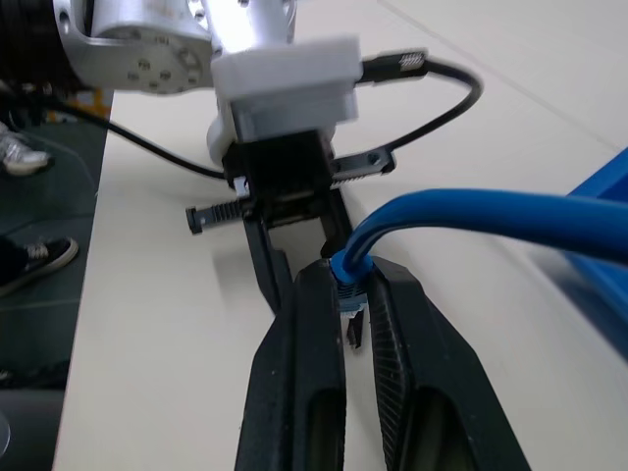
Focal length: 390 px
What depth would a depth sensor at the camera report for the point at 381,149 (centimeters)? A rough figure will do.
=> 19
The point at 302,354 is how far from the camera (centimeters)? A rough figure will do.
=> 6
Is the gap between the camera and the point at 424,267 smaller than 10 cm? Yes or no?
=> No.
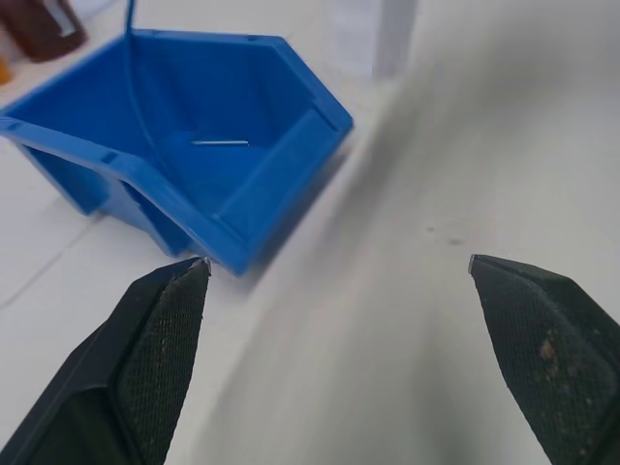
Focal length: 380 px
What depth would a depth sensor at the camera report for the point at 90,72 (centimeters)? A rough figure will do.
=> 24
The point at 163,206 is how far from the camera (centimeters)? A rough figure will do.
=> 16
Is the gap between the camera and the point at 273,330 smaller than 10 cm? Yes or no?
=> No.
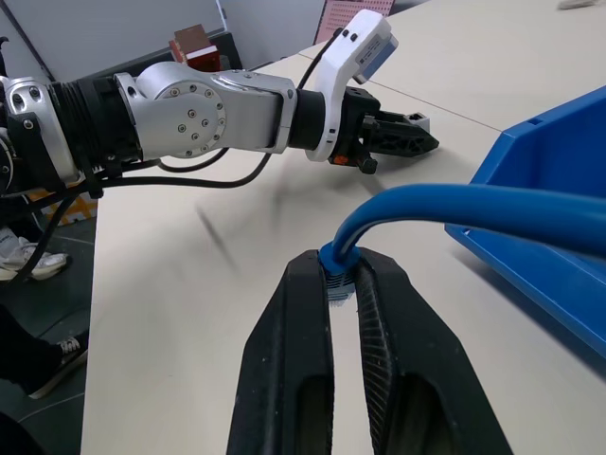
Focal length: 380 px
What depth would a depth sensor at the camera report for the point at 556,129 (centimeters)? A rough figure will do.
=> 20
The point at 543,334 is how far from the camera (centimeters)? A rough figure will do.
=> 19
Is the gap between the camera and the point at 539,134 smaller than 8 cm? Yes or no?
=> No.
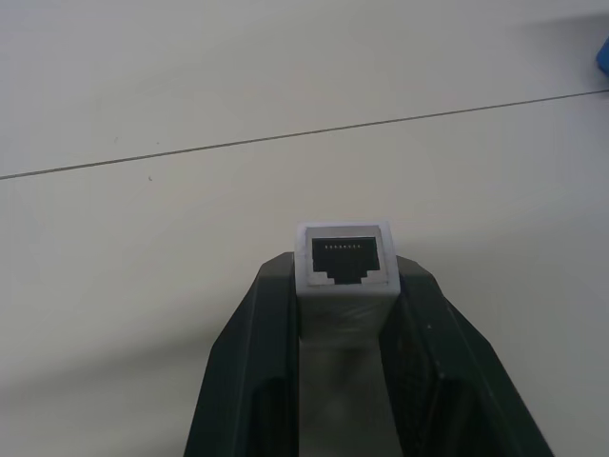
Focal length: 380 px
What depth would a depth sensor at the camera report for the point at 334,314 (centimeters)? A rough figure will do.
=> 8
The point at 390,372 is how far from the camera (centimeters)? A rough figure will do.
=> 8
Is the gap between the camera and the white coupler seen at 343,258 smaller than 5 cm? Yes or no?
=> No.
